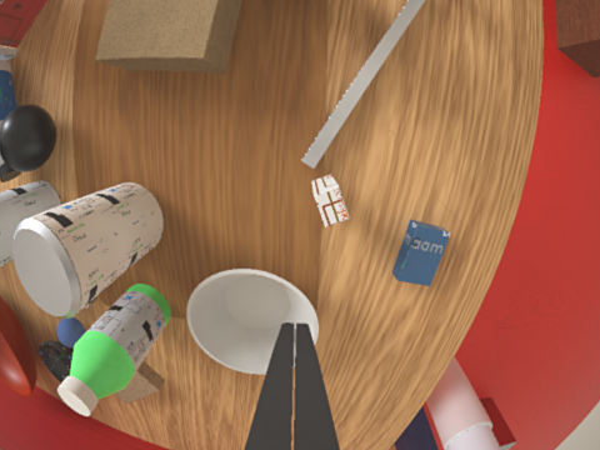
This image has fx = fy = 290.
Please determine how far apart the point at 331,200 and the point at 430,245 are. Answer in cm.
10.7
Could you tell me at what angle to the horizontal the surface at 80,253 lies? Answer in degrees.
90
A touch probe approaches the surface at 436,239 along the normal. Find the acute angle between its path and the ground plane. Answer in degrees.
90
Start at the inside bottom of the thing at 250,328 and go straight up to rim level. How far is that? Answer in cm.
3.7
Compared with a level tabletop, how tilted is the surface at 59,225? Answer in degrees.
90
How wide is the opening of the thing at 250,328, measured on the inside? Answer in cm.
10.1
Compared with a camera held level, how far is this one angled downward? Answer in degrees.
72
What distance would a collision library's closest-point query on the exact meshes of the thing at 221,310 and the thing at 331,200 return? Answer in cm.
5.0
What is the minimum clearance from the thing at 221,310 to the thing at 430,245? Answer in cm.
7.6
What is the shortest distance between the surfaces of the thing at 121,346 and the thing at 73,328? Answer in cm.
9.1
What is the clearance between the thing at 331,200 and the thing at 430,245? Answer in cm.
6.4
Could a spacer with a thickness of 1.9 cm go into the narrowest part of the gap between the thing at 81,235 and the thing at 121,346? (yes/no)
Yes.
